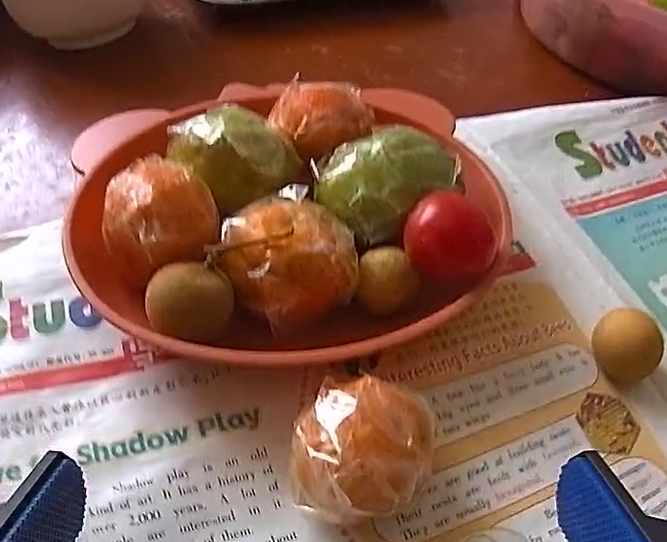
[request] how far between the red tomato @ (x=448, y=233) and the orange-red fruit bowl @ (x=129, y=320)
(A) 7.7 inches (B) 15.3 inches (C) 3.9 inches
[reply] C
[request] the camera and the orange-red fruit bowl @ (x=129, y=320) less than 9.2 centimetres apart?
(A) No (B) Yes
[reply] A
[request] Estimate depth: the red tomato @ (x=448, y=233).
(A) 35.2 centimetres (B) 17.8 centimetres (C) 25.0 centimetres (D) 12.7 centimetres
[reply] B
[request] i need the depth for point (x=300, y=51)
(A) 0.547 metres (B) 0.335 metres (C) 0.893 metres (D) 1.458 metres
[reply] B
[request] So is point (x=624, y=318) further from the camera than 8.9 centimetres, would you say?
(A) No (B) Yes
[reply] B
